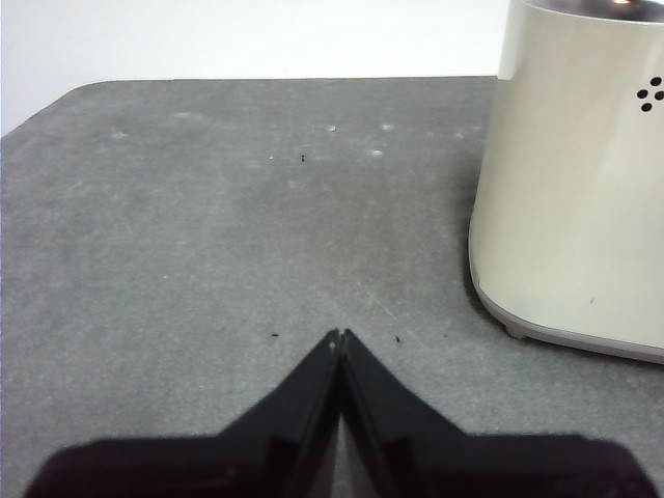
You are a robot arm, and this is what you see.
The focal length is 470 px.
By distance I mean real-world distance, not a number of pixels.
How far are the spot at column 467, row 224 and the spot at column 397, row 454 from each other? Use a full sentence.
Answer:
Measured point to point, the spot at column 467, row 224 and the spot at column 397, row 454 are 324mm apart.
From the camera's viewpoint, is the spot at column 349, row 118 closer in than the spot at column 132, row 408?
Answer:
No
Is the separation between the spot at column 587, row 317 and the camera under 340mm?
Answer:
Yes
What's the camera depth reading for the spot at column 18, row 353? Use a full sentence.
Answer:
The spot at column 18, row 353 lies at roughly 266mm from the camera.
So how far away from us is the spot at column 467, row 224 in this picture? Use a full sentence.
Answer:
The spot at column 467, row 224 sits 368mm from the camera.
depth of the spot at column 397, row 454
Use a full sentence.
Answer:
The range from the camera to the spot at column 397, row 454 is 61mm.
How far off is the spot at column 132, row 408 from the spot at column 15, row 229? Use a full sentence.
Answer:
The distance of the spot at column 15, row 229 from the spot at column 132, row 408 is about 222mm.
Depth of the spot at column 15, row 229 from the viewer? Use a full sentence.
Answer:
The distance from the camera to the spot at column 15, row 229 is 370mm.
